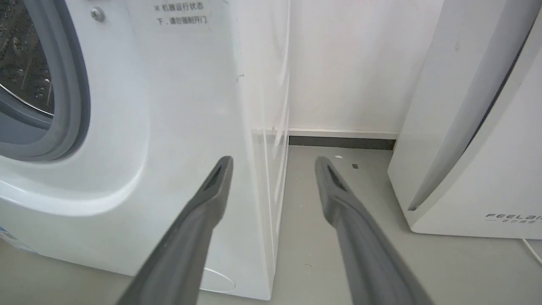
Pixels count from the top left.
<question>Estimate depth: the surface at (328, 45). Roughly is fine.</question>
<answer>22 inches</answer>
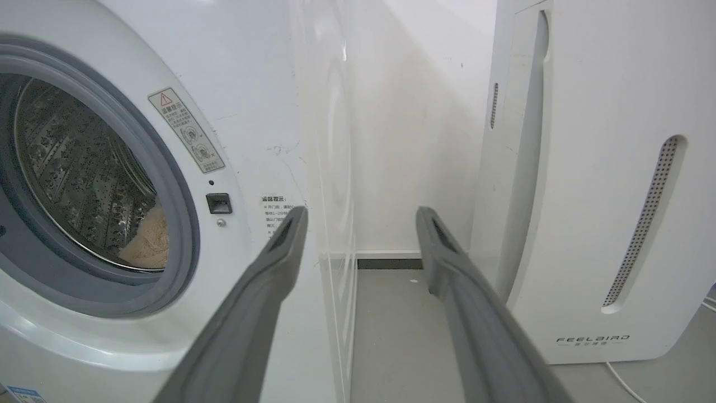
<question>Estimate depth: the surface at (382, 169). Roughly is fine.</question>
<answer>31 inches</answer>
